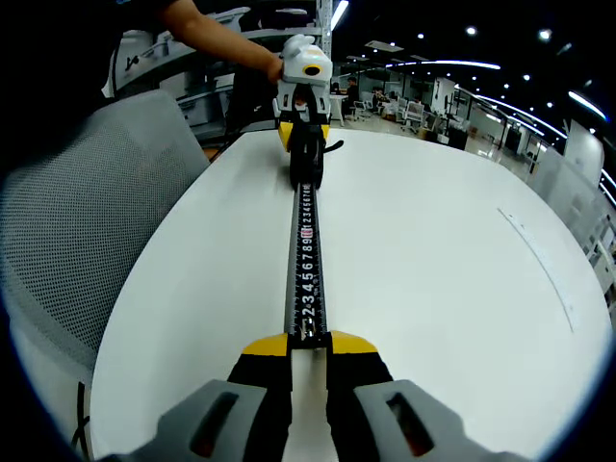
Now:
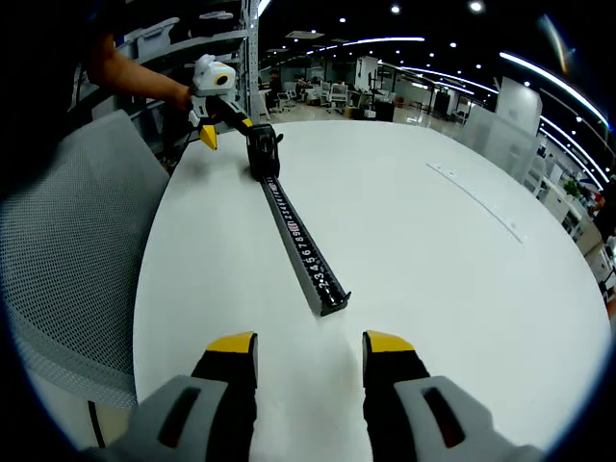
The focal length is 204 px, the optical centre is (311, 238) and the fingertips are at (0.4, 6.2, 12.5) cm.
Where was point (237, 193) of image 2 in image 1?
[267, 197]
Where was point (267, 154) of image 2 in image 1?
[307, 156]
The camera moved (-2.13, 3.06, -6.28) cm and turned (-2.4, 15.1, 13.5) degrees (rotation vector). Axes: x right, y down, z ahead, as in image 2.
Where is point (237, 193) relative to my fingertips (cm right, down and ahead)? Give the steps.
Same point in image 1: (267, 197)
Lens distortion: too large to triangulate
Depth by eye ≈ 29.3 cm
Right of the camera ≈ -11.4 cm
Down from the camera ≈ -6.8 cm
Offset = (right, down, depth) - fingertips = (-11.4, -6.8, 29.3) - (0.4, 6.2, 12.5) = (-11.8, -13.0, 16.8) cm
Between the fingers? no
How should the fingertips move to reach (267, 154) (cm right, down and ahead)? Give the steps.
Same point in image 1: (307, 156)
Lens distortion: too large to triangulate
Depth by eye ≈ 29.8 cm
Right of the camera ≈ -7.0 cm
Down from the camera ≈ -13.3 cm
Offset = (right, down, depth) - fingertips = (-7.0, -13.3, 29.8) - (0.4, 6.2, 12.5) = (-7.4, -19.5, 17.3) cm
Between the fingers? no
